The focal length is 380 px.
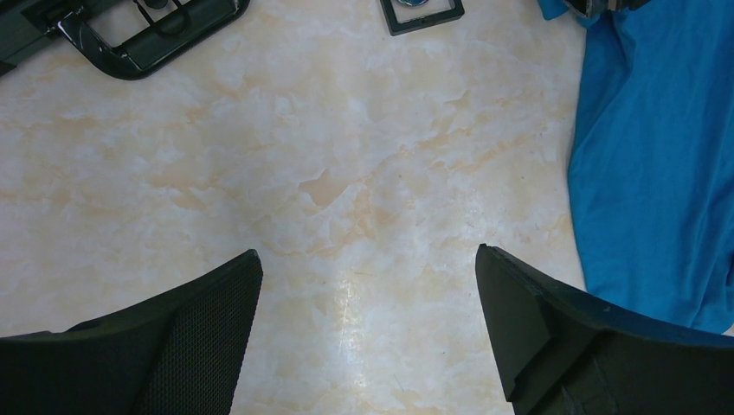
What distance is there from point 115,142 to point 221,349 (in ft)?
0.911

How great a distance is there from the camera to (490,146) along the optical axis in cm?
34.8

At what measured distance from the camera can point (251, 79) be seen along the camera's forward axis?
0.320 m

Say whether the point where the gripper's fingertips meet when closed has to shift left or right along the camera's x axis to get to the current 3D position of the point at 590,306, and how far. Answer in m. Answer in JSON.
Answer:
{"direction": "right", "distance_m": 0.051}

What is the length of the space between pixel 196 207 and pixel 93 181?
8.4cm

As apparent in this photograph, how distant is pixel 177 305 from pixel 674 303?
1.490 ft

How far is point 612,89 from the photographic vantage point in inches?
14.07

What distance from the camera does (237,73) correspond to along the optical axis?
0.318m

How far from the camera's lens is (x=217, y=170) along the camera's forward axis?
1.038 ft

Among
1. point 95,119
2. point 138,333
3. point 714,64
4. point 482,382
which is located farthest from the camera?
point 714,64

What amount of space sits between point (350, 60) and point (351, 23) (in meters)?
0.033

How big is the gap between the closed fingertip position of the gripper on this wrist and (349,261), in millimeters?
185

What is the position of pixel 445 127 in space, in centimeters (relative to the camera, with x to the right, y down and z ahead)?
(6.6, -7.3, 34.2)

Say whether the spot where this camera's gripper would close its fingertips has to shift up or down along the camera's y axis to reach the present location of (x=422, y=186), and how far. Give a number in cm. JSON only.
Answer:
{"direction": "up", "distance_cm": 3.9}

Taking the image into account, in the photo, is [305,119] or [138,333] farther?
[305,119]

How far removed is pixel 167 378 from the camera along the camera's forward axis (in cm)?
7.8

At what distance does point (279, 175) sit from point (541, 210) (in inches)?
9.65

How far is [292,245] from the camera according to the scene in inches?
12.79

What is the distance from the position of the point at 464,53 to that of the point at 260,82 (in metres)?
0.186

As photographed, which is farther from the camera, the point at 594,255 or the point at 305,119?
the point at 594,255

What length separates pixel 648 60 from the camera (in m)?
0.367

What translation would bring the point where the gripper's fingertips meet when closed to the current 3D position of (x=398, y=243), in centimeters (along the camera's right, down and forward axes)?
(2.3, 1.3, 18.8)

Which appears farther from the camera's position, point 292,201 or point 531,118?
point 531,118

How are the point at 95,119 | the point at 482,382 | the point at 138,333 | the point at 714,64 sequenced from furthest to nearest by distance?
1. the point at 714,64
2. the point at 482,382
3. the point at 95,119
4. the point at 138,333

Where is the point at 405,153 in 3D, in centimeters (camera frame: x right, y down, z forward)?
(2.9, -4.9, 33.7)

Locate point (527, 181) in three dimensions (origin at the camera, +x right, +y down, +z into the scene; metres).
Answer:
(0.146, -0.024, 0.352)

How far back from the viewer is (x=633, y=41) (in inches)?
13.86
